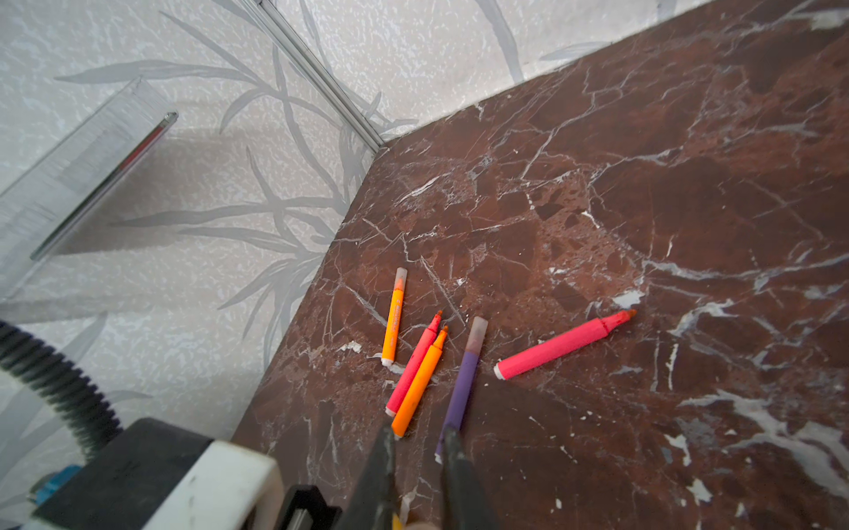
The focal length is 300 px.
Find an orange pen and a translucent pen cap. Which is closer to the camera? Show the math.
Orange pen: pixel (390, 341), depth ≈ 38.3 cm
Translucent pen cap: pixel (479, 324), depth ≈ 31.3 cm
Comparison: 31.3 < 38.3
Closer: translucent pen cap
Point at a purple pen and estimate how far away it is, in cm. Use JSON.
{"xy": [455, 413], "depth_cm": 28.2}
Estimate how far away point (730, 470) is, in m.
0.175
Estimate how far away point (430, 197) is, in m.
0.509
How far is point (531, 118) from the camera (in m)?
0.446
